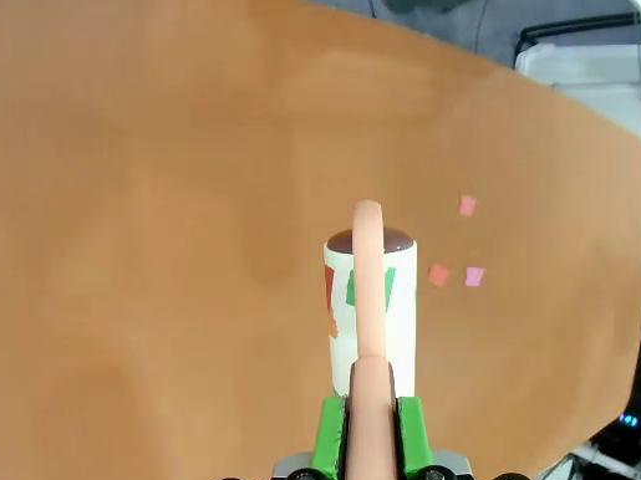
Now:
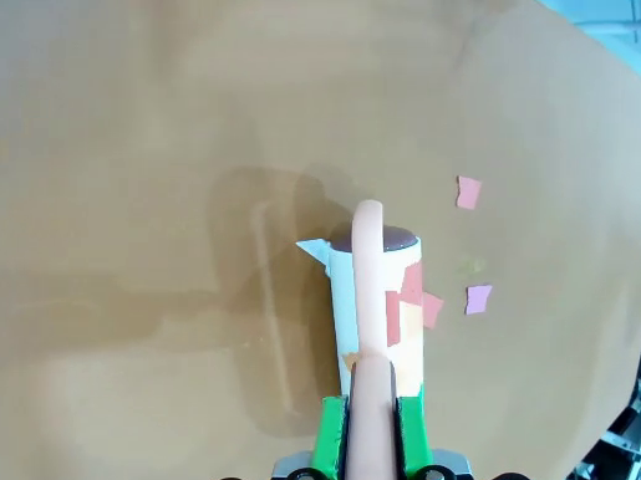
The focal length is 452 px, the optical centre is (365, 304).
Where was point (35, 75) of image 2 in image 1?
[242, 114]
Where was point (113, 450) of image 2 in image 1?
[252, 318]
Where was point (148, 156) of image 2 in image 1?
[295, 164]
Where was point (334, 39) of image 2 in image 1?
[389, 110]
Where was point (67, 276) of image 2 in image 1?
[249, 216]
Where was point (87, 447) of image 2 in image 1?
[239, 312]
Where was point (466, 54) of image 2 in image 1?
[469, 118]
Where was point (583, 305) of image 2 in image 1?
[566, 304]
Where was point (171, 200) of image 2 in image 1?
[304, 188]
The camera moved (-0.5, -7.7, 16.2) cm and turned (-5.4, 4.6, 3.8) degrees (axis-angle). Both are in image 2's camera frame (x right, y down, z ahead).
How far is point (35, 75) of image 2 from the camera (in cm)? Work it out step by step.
In image 1: (242, 114)
Lens distortion: too large to triangulate
Depth ≈ 11.3 cm
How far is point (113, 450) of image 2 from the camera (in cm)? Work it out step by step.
In image 1: (252, 318)
Lens distortion: too large to triangulate
Depth ≈ 16.4 cm
